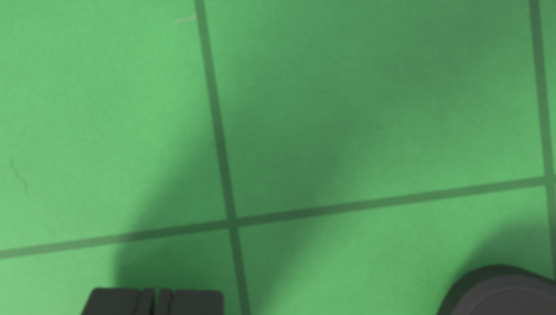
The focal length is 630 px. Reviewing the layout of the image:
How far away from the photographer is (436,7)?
11.0cm

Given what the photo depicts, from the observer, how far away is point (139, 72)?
10.9cm

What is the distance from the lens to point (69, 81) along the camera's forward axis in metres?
0.11

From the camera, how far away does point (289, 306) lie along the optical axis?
0.389ft

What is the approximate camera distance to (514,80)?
0.11 meters
